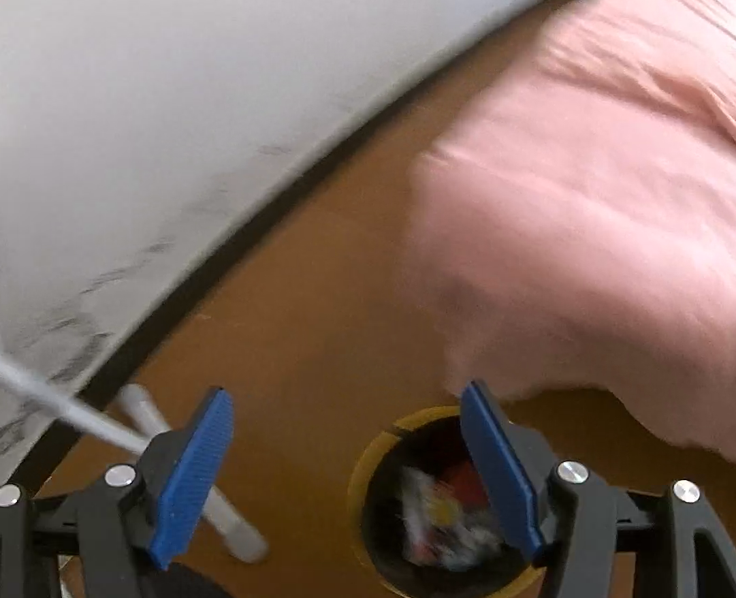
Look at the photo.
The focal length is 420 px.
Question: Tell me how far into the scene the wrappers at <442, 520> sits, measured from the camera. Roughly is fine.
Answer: approximately 54 centimetres

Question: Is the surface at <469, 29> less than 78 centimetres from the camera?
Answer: nope

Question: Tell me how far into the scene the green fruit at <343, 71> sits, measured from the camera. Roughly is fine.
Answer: I can't answer that: there isn't a green fruit in the photo.

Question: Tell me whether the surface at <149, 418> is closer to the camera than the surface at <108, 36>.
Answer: nope

